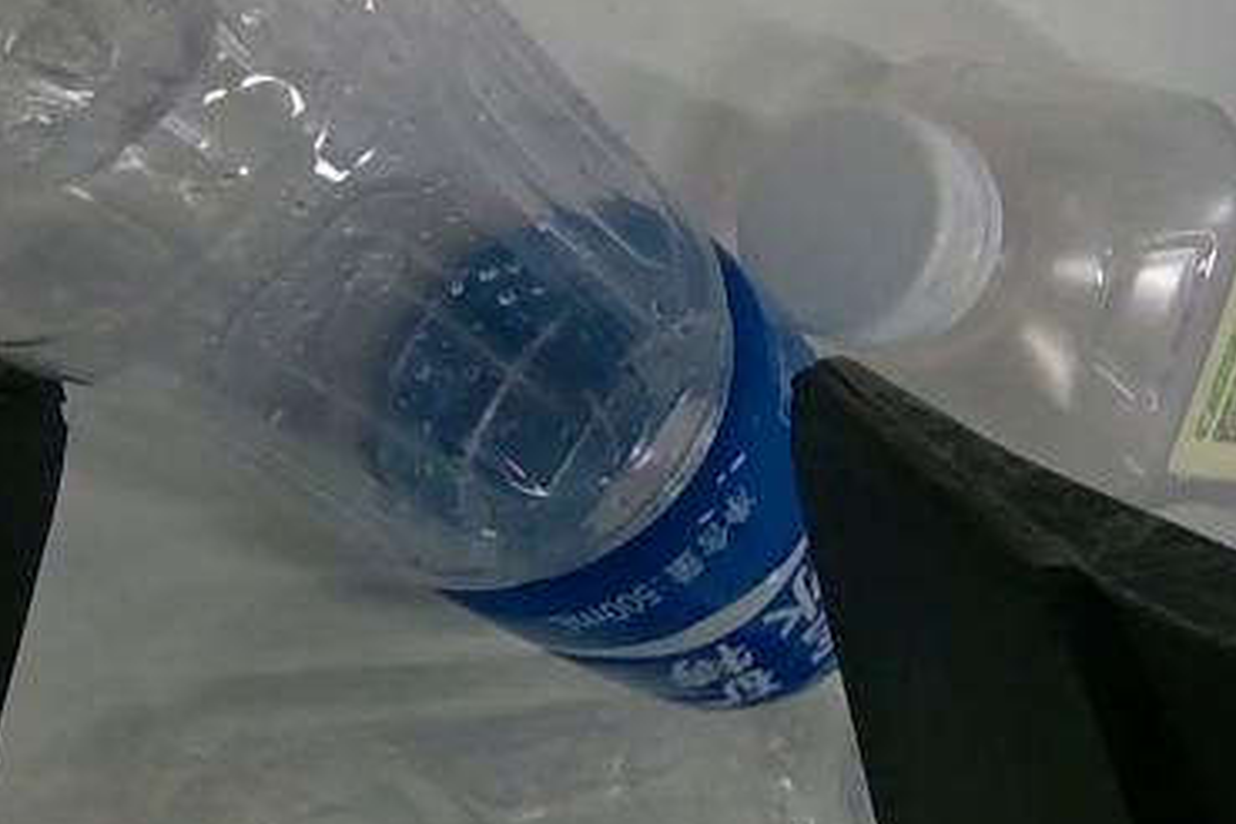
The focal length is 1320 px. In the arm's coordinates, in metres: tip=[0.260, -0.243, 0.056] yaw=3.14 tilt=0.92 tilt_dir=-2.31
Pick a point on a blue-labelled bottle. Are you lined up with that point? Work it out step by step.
Blue-labelled bottle: at (195, 112)
Going straight down, the gripper lands at: (212, 297)
Gap right in the picture ≈ -0.001 m
Gap up in the picture ≈ 0.026 m
Picture right, in the arm's axes = (cos(yaw), sin(yaw)) = (cos(3.14), sin(3.14)) = (-1.000, 0.002)
Picture up, in the arm's axes = (-sin(yaw), cos(yaw)) = (-0.002, -1.000)
Move = gap right * picture right + gap up * picture up = -0.001 * (-1.000, 0.002) + 0.026 * (-0.002, -1.000) = (0.001, -0.026) m
Target = tip + move = (0.260, -0.243) + (0.001, -0.026) = (0.261, -0.269) m
Length of the move = sqrt(0.001^2 + (-0.026)^2) = 0.026 m
Lined up (within 0.02 m)? 0.026 >= 0.02, so no
